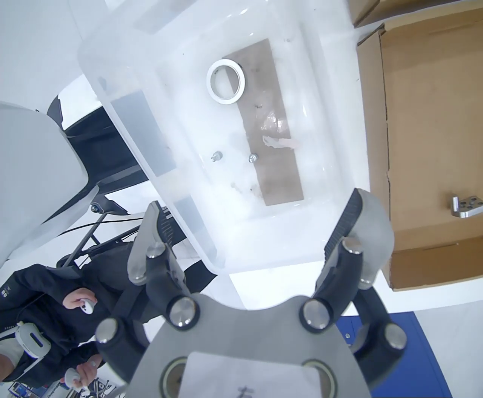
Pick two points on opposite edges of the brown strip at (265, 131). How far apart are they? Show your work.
Real size ≈ 21.5 cm
Opposite edges: (246, 47), (282, 203)
Apparent size = sqrt((282 - 246)^2 + (203 - 47)^2) = 160 px
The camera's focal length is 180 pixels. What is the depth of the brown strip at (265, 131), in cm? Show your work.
Depth = focal length * real size / apparent size = 180 * 21.5 / 160 = 24.2 cm
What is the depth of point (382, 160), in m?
0.193
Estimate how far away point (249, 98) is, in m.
0.234
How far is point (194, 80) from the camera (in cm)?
23.4
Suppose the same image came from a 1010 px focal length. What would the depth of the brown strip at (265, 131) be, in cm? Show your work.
Depth = focal length * real size / apparent size = 1010 * 21.5 / 160 = 135.7 cm
